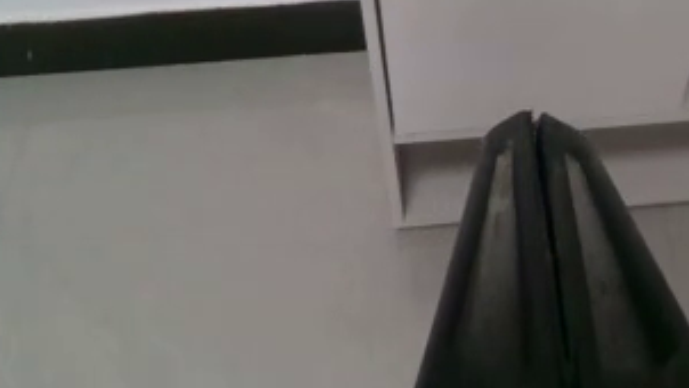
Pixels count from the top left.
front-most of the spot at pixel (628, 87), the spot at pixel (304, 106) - the spot at pixel (628, 87)
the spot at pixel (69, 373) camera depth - 0.77 meters
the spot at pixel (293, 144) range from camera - 0.88 meters
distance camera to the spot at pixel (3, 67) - 0.98 meters
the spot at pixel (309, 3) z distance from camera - 0.89 meters
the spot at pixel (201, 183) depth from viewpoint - 0.87 meters
